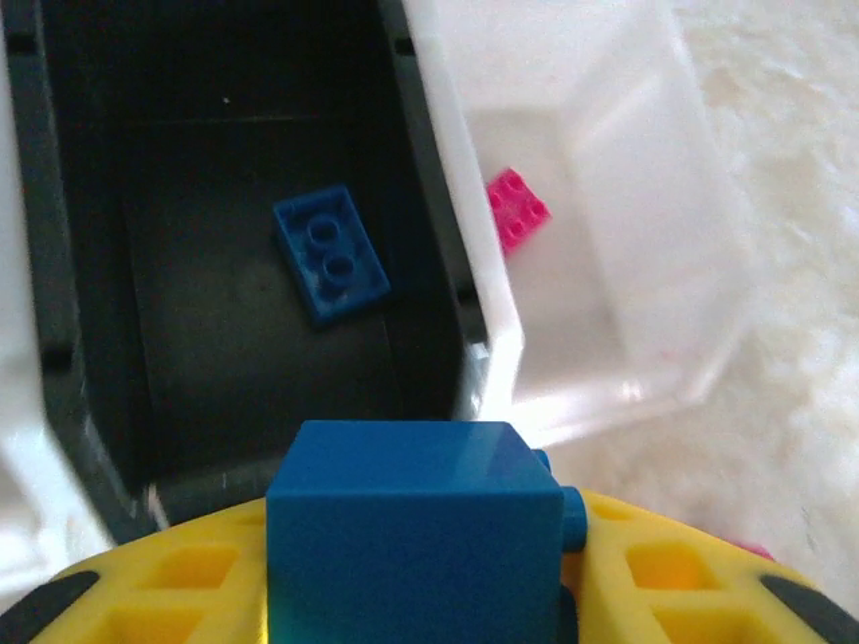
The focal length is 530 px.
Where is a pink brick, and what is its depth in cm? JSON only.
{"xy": [520, 213], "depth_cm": 24.3}
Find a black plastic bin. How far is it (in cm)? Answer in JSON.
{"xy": [171, 117], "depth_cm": 22.3}
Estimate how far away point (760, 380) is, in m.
0.293
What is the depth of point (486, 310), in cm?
16.6
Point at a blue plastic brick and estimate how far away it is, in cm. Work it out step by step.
Position in the image: (324, 238)
Endpoints: (304, 194), (354, 308)
Size in the image = √((354 - 304)² + (308 - 194)²) = 124 px
True size ≈ 5.0 cm
Depth = focal length · true size / size in the image = 530 · 5.0 / 124 = 21.4 cm
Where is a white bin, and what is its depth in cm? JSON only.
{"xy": [577, 94], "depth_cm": 27.1}
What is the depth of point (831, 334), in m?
0.315
